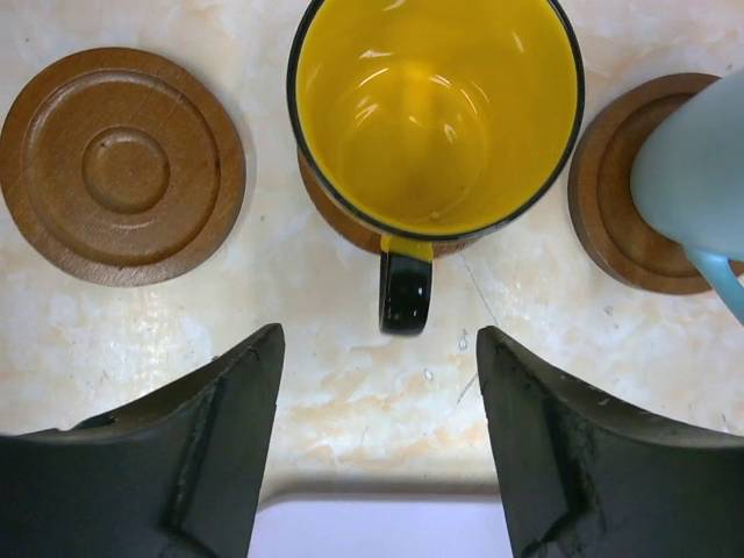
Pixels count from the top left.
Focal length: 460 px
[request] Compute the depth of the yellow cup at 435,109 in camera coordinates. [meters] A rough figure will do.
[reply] Roughly 0.20 metres from the viewpoint.
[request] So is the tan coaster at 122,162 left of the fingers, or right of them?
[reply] Looks like left.
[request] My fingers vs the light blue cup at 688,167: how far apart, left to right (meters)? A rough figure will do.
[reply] Roughly 0.12 metres to the right.
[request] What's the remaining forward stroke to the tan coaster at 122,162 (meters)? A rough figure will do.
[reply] 0.10 metres more.
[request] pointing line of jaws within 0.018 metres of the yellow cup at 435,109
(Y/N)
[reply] N
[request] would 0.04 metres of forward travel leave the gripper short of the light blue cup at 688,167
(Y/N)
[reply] Y
